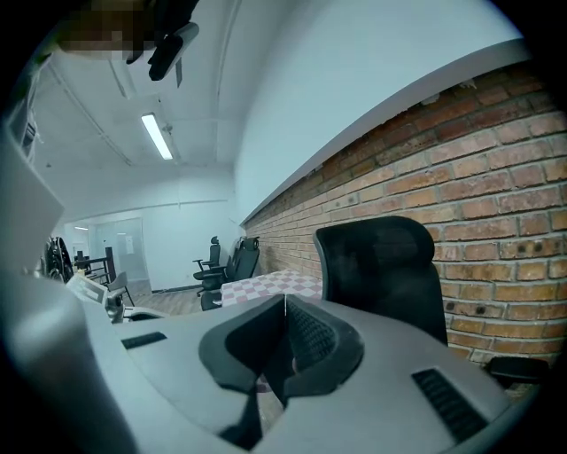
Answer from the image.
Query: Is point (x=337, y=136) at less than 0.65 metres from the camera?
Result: Yep.
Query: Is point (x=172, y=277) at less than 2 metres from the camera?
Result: Nope.
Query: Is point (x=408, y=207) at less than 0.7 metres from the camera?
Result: Yep.
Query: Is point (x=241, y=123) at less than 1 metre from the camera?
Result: Nope.
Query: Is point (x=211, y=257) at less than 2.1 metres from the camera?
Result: Nope.
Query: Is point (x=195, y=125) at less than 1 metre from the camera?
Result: Nope.
